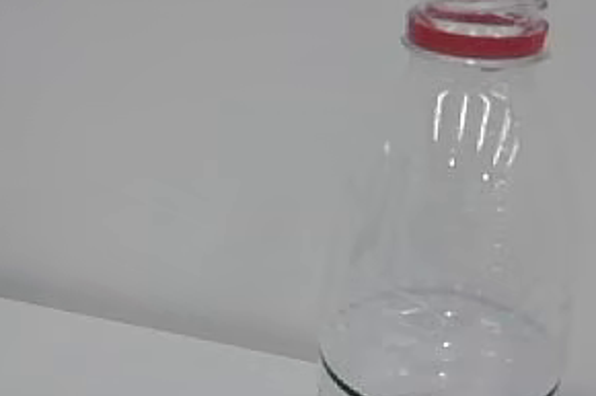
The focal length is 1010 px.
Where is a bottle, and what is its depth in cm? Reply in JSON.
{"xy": [447, 302], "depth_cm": 23.5}
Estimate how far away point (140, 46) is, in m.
0.464
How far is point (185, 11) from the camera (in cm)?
45.0
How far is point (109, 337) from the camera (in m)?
0.502
